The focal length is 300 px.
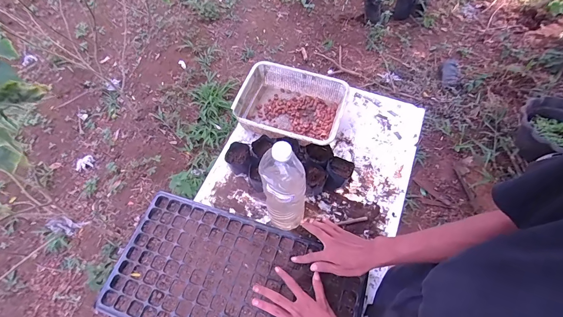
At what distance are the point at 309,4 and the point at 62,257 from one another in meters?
2.243

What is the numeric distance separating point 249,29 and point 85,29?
131.5 centimetres

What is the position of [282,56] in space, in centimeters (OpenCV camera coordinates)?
(0.8, -73.0, 212.2)

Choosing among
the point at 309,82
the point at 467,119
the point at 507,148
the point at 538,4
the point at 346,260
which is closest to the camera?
the point at 346,260

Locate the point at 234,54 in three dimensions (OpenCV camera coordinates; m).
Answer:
(-0.330, -0.735, 2.083)

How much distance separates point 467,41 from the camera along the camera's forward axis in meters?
2.035

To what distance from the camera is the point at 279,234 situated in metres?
0.677

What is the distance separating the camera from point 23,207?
1.593 m

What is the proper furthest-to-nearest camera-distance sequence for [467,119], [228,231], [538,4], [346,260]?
1. [538,4]
2. [467,119]
3. [228,231]
4. [346,260]

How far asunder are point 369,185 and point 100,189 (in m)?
1.462

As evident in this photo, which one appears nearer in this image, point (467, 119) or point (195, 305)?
point (195, 305)

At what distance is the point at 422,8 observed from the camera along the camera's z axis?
1974mm

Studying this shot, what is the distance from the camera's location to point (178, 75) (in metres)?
1.918

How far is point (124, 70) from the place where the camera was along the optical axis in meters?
2.123

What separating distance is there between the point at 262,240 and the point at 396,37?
184.8 cm

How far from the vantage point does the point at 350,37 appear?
2.039 metres

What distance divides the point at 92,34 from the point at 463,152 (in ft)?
8.838

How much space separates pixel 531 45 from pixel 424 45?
2.040 feet

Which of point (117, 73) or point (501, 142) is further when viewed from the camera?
point (117, 73)

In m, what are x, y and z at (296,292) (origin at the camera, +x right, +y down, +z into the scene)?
(0.029, 0.268, 0.592)

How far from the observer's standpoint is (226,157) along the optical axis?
2.485 feet

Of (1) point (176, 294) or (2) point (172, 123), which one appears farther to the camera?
(2) point (172, 123)

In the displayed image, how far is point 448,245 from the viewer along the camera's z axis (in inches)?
18.32
